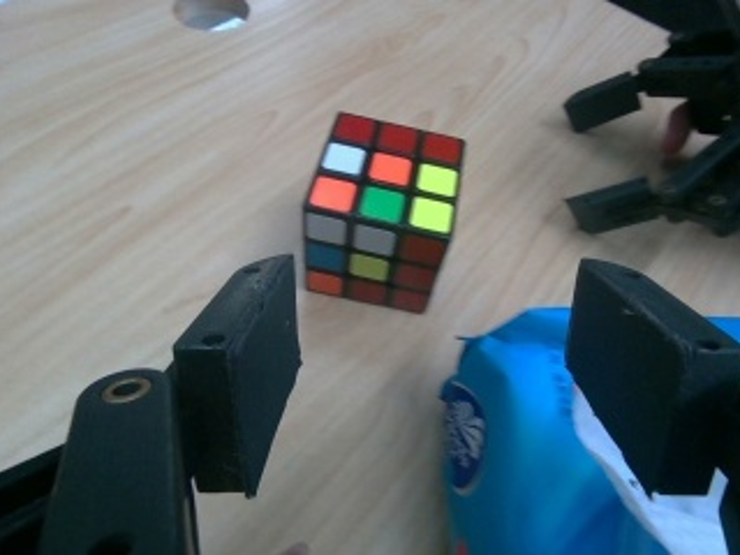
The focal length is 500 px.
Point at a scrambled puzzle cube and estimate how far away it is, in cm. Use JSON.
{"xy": [380, 206], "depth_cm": 18.4}
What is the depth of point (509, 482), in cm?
13.3
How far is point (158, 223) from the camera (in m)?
0.24
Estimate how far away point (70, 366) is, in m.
0.20
